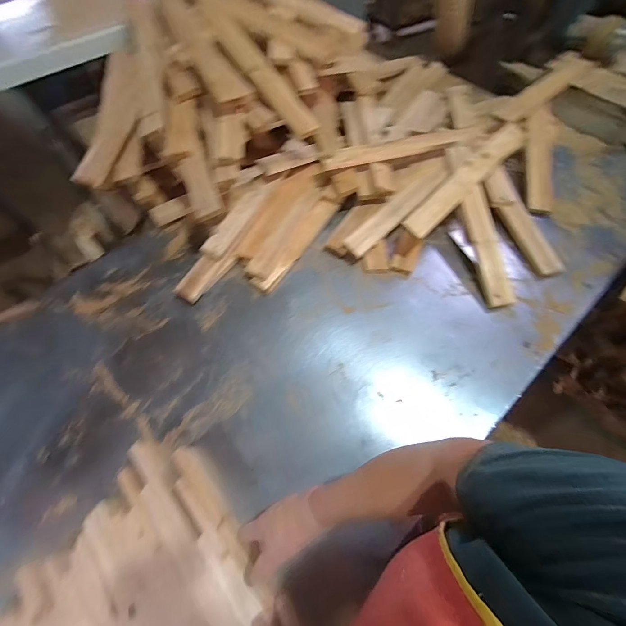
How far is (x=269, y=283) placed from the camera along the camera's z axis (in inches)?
30.80

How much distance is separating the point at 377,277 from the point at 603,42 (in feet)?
4.199

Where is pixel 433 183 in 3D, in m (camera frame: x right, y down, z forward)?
(0.339, -0.366, 0.824)

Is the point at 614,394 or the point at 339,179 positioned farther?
the point at 614,394

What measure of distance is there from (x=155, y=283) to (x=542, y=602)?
34.83 inches

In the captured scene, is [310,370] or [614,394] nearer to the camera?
[310,370]

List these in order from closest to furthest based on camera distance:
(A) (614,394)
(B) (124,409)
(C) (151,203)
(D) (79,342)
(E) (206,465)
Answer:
(E) (206,465)
(B) (124,409)
(D) (79,342)
(C) (151,203)
(A) (614,394)

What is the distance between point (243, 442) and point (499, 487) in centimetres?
49.5

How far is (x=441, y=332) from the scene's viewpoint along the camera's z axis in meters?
0.711

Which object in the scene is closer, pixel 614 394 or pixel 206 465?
pixel 206 465

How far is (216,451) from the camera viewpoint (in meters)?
0.606

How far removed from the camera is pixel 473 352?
2.286 feet

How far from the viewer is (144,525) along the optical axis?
1.675 ft

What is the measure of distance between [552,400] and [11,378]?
5.924ft

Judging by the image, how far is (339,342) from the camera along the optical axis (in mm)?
712

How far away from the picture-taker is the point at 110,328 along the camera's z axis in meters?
0.735

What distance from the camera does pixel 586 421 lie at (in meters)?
1.184

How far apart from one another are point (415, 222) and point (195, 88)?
2.378 feet

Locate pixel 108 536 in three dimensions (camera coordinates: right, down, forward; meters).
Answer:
(-0.349, 0.382, 0.498)

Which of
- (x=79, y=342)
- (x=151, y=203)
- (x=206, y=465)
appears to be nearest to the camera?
(x=206, y=465)

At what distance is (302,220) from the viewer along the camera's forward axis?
0.838 meters

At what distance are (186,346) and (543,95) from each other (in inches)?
57.88

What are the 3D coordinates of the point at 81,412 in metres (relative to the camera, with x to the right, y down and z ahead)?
(-0.519, 0.222, 0.653)
